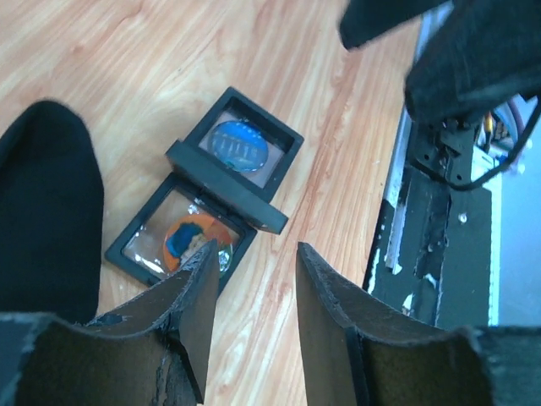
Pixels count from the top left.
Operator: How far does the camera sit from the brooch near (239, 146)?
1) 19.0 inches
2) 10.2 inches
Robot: 2) 10.2 inches
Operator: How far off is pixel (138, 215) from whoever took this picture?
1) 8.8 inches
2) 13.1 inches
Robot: 1) 8.8 inches
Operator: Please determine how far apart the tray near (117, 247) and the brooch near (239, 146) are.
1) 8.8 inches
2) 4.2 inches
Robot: 2) 4.2 inches
